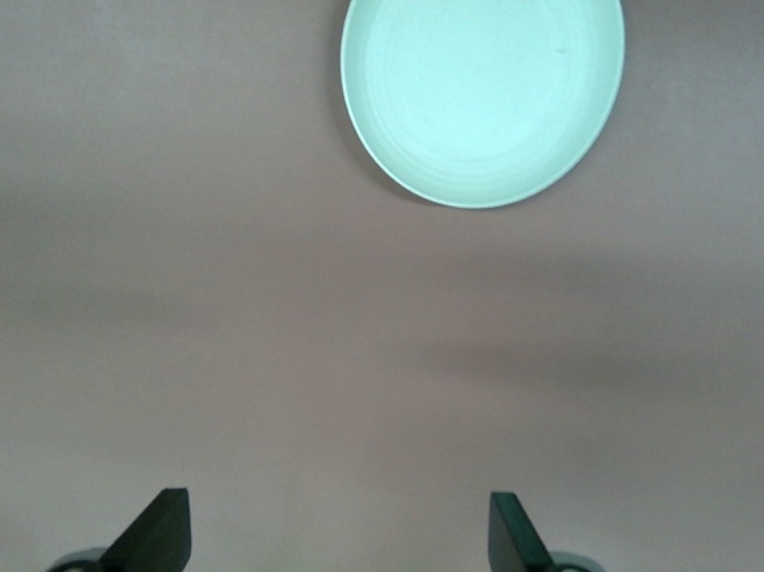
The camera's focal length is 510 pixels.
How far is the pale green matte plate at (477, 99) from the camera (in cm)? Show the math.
Real size ≈ 22.1 cm
Edge pixels: (346, 103), (613, 103)
Size in pixels = 613 - 346 = 267 px
Depth = focal length * real size / size in pixels = 510 * 22.1 / 267 = 42.2 cm
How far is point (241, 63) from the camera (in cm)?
42.9
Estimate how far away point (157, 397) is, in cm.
53.8
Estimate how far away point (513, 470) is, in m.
0.564
